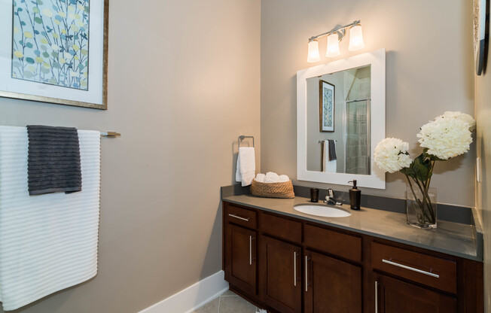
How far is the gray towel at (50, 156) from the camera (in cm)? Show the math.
Edges: (54, 126), (54, 193)
Actual size ≈ 32.3 cm
Size in pixels = 193 - 126 = 67 px
Focal length ≈ 230 px
Depth = focal length × actual size / size in pixels = 230 × 32.3 / 67 = 110.9 cm
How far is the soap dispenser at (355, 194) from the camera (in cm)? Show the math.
Edges: (355, 179), (354, 210)
Actual size ≈ 22.2 cm
Size in pixels = √((355 - 354)² + (210 - 179)²) = 31 px
Depth = focal length × actual size / size in pixels = 230 × 22.2 / 31 = 164.7 cm
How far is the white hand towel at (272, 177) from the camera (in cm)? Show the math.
Edges: (264, 177), (279, 177)
Actual size ≈ 12.8 cm
Size in pixels = 279 - 264 = 15 px
Depth = focal length × actual size / size in pixels = 230 × 12.8 / 15 = 196.3 cm
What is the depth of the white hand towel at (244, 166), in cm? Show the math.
Edges: (246, 146), (244, 186)
Actual size ≈ 36.9 cm
Size in pixels = √((246 - 244)² + (186 - 146)²) = 40 px
Depth = focal length × actual size / size in pixels = 230 × 36.9 / 40 = 212.2 cm
